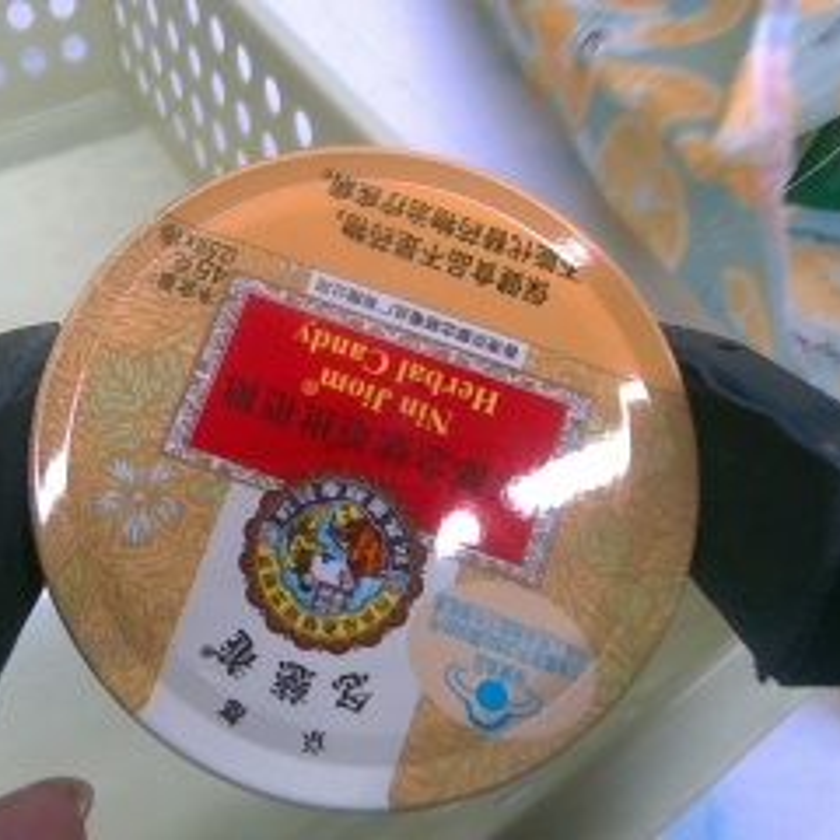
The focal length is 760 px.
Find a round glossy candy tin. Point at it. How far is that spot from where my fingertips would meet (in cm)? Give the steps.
Where the fingertips would meet: at (345, 388), depth ≈ 10.8 cm
Round glossy candy tin: at (365, 481), depth ≈ 7.1 cm
Forward = object depth - fingertip depth = 7.1 - 10.8 = -3.7 cm
Right of the fingertips ≈ 0.0 cm
Down from the fingertips ≈ 1.0 cm
Straight-line distance = √(forward² + right² + down²) = √((-3.7)² + 0.0² + 1.0²) = 3.8 cm
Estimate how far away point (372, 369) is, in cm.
7.2
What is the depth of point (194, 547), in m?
0.070
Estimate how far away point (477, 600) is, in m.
0.071
